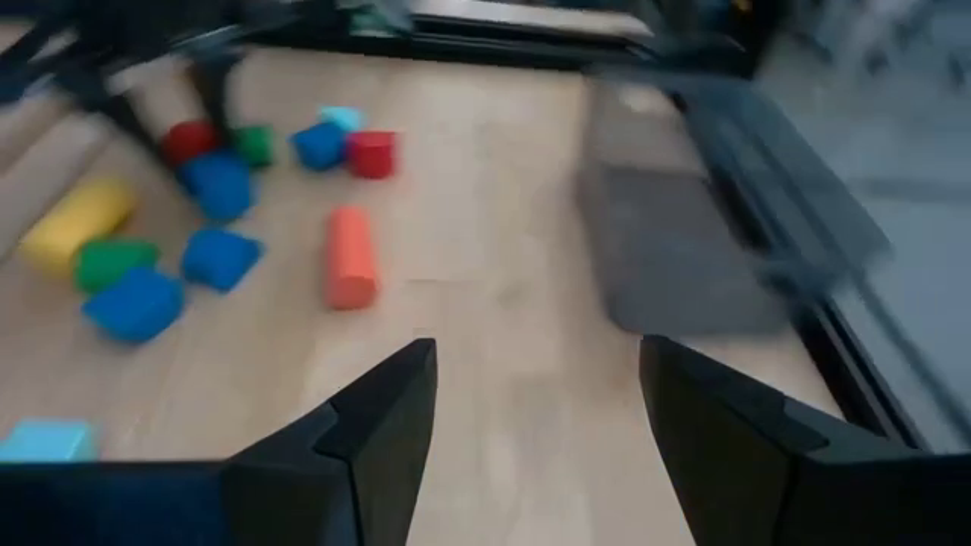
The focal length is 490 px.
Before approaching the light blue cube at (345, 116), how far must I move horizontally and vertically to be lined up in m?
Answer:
Just 0.122 m left and 0.038 m up.
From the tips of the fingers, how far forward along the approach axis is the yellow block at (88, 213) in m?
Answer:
Something like 0.185 m.
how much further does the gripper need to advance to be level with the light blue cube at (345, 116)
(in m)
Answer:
0.299 m from the fingertips.
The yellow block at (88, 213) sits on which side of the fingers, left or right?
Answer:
Confirmed: left.
